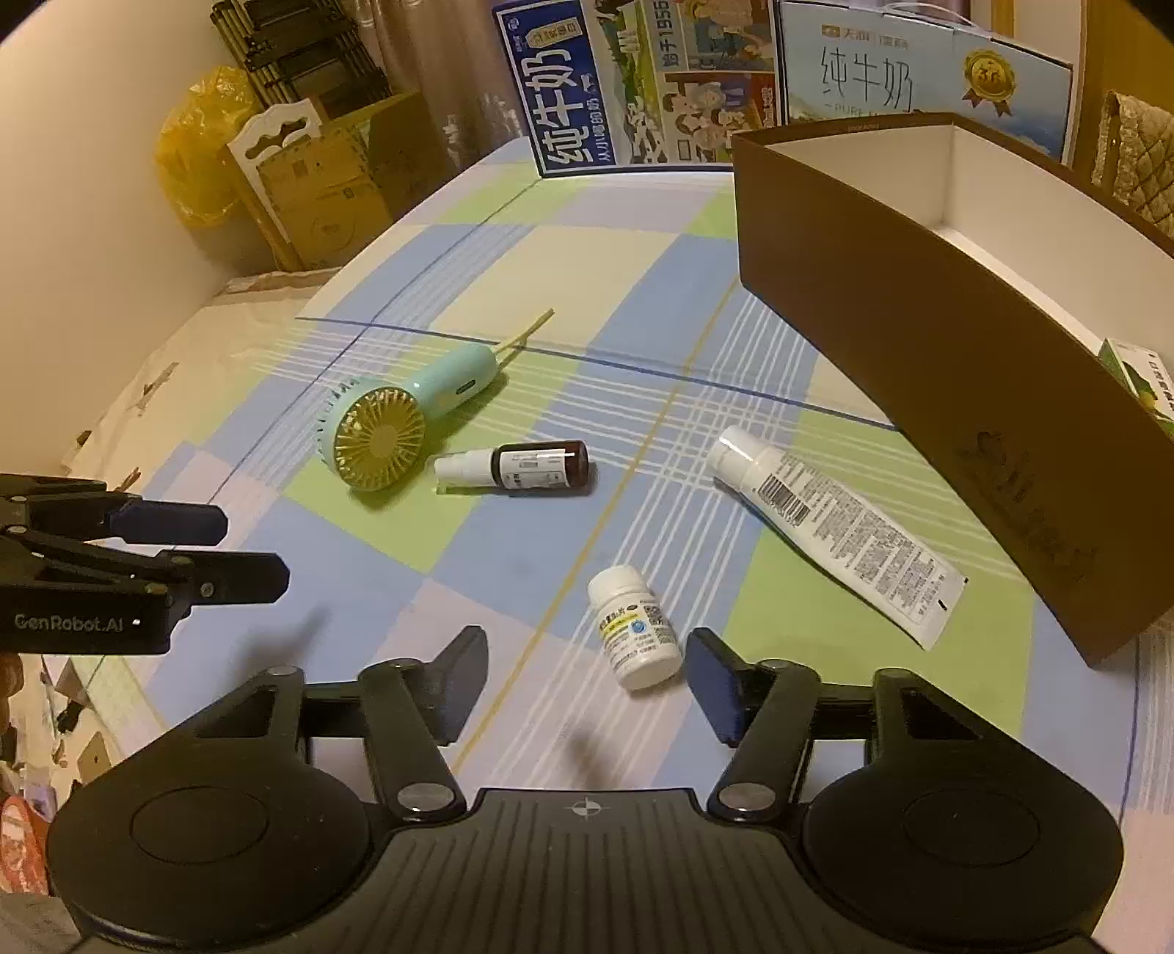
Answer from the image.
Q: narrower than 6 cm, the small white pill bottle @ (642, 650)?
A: yes
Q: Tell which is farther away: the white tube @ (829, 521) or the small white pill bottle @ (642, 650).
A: white tube
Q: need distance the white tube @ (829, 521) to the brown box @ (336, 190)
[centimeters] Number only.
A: 127.4
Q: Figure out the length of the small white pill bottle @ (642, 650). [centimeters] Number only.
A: 5.1
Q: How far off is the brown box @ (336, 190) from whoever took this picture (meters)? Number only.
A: 1.015
